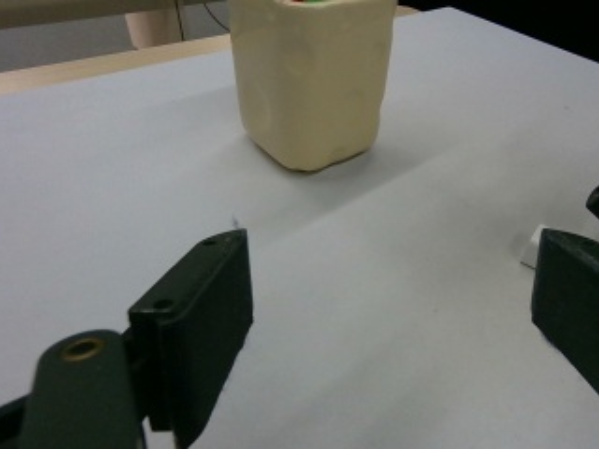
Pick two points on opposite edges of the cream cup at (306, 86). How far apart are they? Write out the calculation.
Real span ≈ 9.8 cm
Edges: (236, 86), (384, 86)
Apparent span = 384 - 236 = 148 px
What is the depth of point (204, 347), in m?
0.073
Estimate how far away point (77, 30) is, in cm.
199.2
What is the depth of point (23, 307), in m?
0.190
